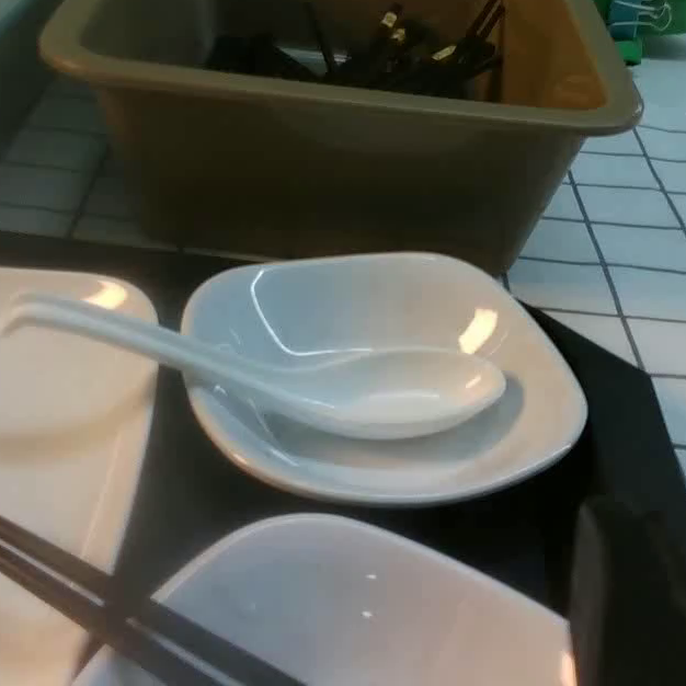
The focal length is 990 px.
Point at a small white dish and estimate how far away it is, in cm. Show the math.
Location: (344, 602)
Endpoints: (159, 599), (529, 599)
Size in pixels = 529 − 159 = 370 px
True size ≈ 9.3 cm
Depth = focal length × true size / size in pixels = 990 × 9.3 / 370 = 24.9 cm
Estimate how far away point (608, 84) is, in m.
0.402
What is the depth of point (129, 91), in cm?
36.5
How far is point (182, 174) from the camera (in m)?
0.399
